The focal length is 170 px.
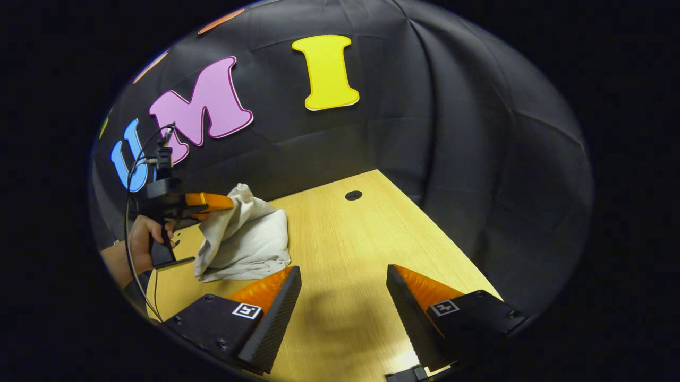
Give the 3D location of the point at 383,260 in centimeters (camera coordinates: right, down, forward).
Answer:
(8.7, 15.0, 31.7)

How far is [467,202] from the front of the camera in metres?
0.502

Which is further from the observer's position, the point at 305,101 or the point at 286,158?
the point at 286,158

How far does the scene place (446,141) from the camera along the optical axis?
466 millimetres

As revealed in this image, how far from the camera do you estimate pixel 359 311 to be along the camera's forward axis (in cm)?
22.9

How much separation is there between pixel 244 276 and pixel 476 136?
2.642 feet

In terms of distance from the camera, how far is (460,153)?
1.467ft

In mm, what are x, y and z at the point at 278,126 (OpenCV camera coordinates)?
(-189, -237, 456)

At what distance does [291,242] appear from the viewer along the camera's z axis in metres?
0.430

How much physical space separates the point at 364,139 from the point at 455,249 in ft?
1.591

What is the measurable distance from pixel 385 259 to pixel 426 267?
0.087 metres

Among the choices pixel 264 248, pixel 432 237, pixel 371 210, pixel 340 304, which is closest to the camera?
pixel 340 304

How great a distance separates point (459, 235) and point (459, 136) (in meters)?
0.441

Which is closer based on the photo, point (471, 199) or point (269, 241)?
point (269, 241)

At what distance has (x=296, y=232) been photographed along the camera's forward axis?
46.2cm

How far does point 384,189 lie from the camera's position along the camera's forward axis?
21.52 inches

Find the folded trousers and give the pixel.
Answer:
[241,241]

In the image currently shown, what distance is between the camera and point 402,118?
20.86 inches
